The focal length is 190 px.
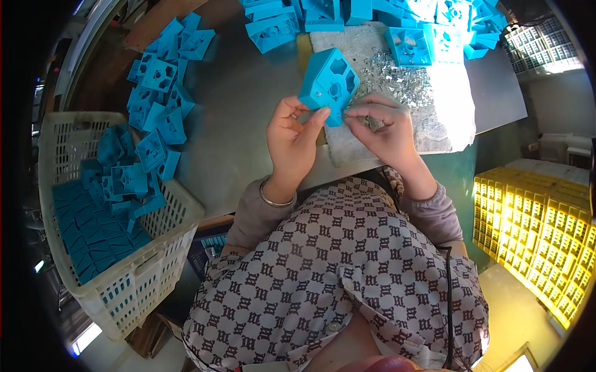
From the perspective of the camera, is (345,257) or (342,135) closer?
(345,257)

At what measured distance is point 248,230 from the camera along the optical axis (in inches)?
12.12

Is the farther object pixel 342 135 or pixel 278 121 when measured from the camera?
pixel 342 135

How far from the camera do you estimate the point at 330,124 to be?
265mm

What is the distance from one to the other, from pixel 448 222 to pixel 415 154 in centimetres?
14.4

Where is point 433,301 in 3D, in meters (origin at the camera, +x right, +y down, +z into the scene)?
(0.139, 0.141, 0.156)

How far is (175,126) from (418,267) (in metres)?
0.537

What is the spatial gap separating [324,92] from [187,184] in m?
0.412

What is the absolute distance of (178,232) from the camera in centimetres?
29.5

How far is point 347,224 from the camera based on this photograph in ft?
0.837

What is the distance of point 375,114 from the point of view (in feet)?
0.751

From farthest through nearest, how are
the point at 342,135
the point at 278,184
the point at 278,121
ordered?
the point at 342,135 → the point at 278,184 → the point at 278,121

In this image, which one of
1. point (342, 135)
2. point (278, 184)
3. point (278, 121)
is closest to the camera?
point (278, 121)

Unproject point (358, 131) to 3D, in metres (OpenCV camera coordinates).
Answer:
(0.061, -0.066, 0.250)

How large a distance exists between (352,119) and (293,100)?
84 mm

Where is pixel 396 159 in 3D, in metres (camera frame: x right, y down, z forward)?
(0.115, -0.030, 0.247)

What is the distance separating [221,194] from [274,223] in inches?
8.19

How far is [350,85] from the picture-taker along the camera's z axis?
26.6cm

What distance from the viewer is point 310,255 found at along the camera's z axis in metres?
0.231

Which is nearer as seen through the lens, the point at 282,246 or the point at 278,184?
the point at 282,246

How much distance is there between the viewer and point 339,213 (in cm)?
27.0

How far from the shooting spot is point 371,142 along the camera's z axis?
0.245 m

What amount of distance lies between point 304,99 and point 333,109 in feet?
0.174
